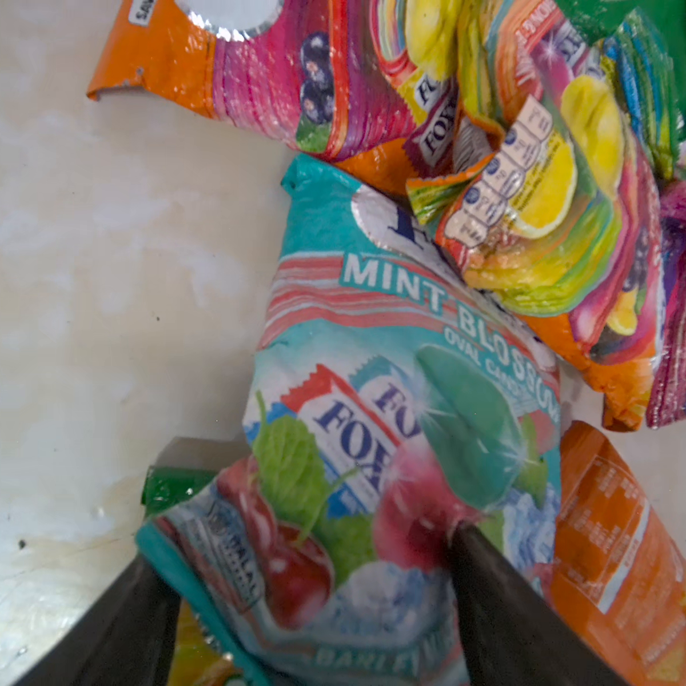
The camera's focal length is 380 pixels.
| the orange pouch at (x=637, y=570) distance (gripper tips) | 14 cm |
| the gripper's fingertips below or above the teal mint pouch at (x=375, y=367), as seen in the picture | below |
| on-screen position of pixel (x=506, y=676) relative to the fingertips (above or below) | below |
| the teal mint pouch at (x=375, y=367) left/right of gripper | right |
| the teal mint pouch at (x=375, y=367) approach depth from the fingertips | 2 cm |
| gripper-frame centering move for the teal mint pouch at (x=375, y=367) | right: 1 cm, up: 4 cm |
